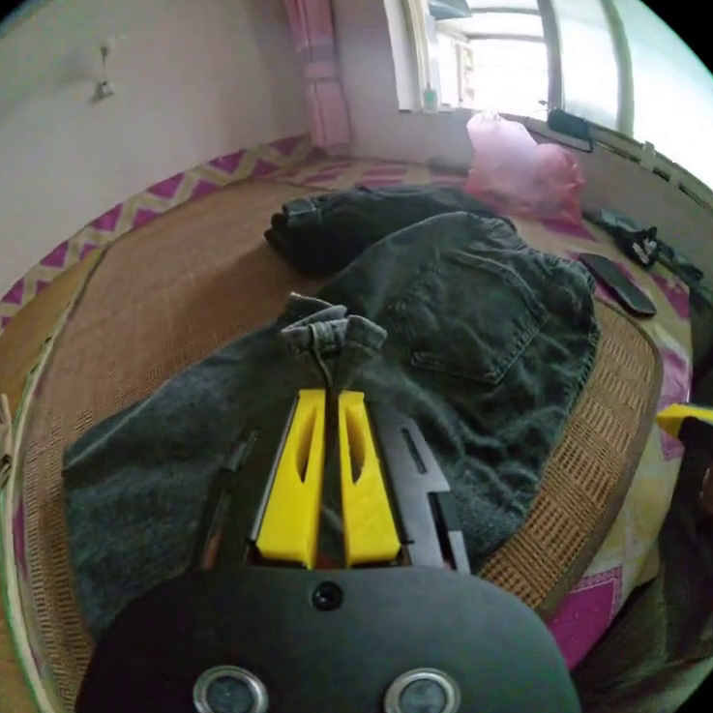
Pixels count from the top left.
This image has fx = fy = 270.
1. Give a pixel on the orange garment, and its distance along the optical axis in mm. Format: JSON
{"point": null, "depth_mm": null}
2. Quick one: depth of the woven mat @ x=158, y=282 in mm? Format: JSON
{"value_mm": 593}
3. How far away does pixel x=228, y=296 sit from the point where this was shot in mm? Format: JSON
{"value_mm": 485}
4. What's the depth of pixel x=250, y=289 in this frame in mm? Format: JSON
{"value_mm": 491}
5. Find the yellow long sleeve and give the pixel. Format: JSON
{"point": null}
